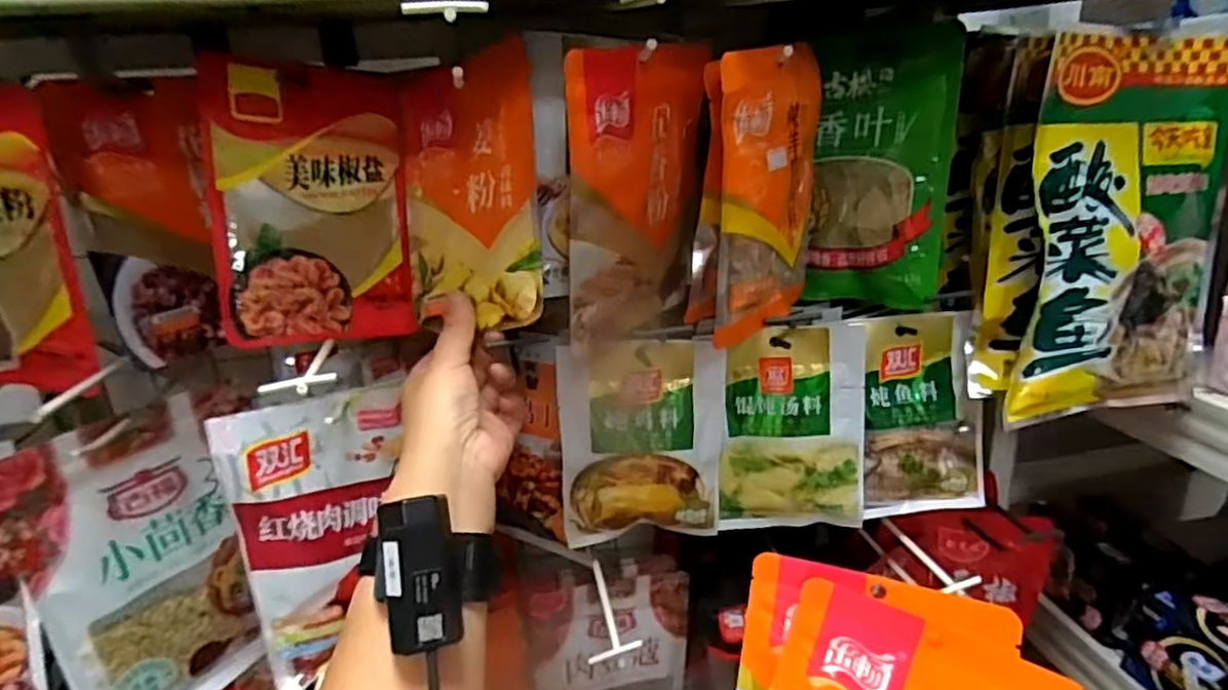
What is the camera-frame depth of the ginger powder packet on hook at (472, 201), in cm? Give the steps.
Edges: (481, 50), (498, 329)
Actual size across the line of sight ≈ 18.9 cm
Size in pixels = √((498 − 481)² + (329 − 50)²) = 280 px
Focal length ≈ 680 px
Depth = focal length × actual size ÷ size in pixels = 680 × 18.9 ÷ 280 = 45.9 cm
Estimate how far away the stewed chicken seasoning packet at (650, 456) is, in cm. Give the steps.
Edges: (624, 340), (624, 533)
Actual size across the line of sight ≈ 15.4 cm
Size in pixels = 533 − 340 = 193 px
Depth = focal length × actual size ÷ size in pixels = 680 × 15.4 ÷ 193 = 54.3 cm
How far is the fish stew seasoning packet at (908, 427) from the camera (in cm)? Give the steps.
Edges: (912, 314), (927, 510)
Actual size across the line of sight ≈ 16.2 cm
Size in pixels = √((927 − 912)² + (510 − 314)²) = 197 px
Depth = focal length × actual size ÷ size in pixels = 680 × 16.2 ÷ 197 = 55.9 cm
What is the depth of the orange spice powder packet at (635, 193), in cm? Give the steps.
Edges: (635, 45), (643, 329)
Actual size across the line of sight ≈ 18.6 cm
Size in pixels = √((643 − 635)² + (329 − 45)²) = 284 px
Depth = focal length × actual size ÷ size in pixels = 680 × 18.6 ÷ 284 = 44.5 cm
